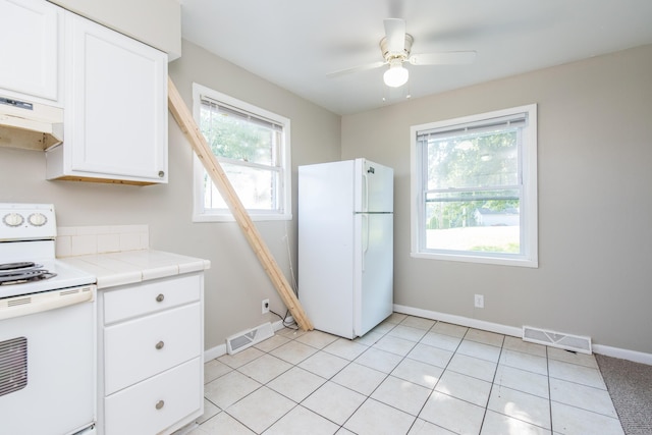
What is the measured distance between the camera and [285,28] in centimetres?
207

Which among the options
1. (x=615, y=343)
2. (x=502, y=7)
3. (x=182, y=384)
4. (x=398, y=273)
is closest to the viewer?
(x=182, y=384)

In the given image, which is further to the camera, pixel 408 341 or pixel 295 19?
pixel 408 341

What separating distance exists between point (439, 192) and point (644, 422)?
220cm

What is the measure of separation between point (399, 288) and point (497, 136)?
191cm

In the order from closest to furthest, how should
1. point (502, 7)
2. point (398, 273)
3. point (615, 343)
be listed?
point (502, 7), point (615, 343), point (398, 273)

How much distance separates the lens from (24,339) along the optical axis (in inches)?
39.9

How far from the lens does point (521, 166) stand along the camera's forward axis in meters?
2.82

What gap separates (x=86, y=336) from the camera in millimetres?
1152

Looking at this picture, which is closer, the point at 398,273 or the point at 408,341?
the point at 408,341

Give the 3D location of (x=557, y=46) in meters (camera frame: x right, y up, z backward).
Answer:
(1.79, 1.32, -2.26)

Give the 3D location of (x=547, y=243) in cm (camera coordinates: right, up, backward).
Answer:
(199, -24, -264)

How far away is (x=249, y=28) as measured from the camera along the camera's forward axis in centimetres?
207

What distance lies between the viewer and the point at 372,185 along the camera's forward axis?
284 cm

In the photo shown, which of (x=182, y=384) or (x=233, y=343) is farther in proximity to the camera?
(x=233, y=343)

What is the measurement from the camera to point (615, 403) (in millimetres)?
1788

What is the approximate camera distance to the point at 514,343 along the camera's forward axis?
8.63 ft

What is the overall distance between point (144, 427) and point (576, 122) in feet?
12.0

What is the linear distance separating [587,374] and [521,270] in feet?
2.96

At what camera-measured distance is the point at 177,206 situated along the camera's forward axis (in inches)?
84.8

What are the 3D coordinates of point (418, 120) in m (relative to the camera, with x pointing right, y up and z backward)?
(1.03, 1.09, -3.29)

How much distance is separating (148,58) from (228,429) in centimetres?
214

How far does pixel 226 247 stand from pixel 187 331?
1021mm
